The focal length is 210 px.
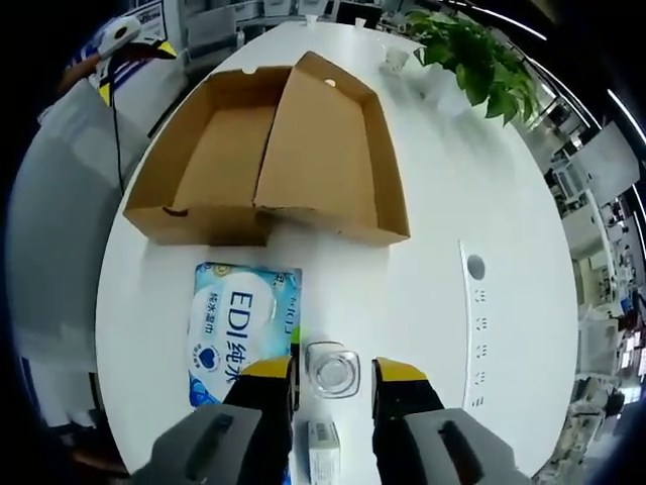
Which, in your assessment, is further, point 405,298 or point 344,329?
point 405,298

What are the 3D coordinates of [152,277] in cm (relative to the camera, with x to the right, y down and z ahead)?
(-23.4, 2.3, 20.1)

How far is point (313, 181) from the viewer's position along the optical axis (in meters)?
0.203

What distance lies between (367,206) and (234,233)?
16.2 centimetres

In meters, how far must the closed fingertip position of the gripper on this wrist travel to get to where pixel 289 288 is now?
0.081

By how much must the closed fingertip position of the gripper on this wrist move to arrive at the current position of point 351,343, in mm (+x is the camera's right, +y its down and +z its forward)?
(8, 37, 95)

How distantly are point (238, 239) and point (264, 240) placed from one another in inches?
1.16

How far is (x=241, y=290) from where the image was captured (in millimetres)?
160

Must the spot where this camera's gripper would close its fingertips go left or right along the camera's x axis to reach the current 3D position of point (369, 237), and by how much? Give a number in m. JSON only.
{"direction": "right", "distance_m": 0.026}

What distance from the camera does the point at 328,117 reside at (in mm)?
248

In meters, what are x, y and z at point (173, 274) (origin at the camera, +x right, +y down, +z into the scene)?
(-0.199, 0.018, 0.208)

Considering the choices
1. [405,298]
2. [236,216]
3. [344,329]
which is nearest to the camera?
[236,216]

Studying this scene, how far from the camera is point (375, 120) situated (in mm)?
291

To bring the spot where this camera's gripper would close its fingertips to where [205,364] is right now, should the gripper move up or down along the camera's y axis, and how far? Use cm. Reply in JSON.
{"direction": "down", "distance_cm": 2.7}

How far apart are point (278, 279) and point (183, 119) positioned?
272mm

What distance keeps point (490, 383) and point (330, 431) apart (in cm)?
26.2

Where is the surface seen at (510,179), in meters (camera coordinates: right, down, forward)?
(0.460, -0.210, 0.387)

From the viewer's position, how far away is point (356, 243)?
257 millimetres

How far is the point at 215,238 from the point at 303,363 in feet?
0.543

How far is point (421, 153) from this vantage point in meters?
0.332

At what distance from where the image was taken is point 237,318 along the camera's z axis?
151 mm

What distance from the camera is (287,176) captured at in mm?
180

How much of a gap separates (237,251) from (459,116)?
0.647m

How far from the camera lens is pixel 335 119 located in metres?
0.258

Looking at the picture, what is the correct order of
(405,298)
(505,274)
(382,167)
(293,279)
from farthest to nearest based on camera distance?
(505,274) → (382,167) → (405,298) → (293,279)

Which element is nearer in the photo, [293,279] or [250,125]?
[293,279]

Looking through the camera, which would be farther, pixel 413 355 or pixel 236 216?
pixel 413 355
